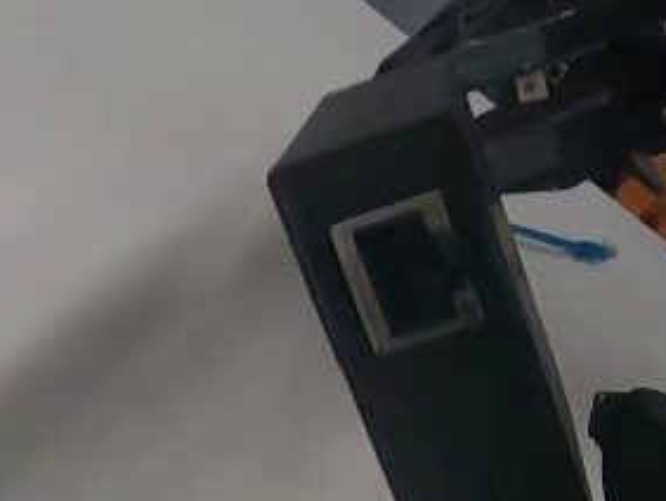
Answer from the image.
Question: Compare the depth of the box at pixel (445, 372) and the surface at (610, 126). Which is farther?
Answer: The surface at (610, 126).

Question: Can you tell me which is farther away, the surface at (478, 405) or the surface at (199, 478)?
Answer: The surface at (199, 478).

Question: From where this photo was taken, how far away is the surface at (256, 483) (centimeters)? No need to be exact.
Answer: About 26 cm.

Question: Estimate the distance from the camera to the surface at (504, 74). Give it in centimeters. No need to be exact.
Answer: About 16 cm.

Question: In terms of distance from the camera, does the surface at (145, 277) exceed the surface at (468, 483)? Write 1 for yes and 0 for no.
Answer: 1

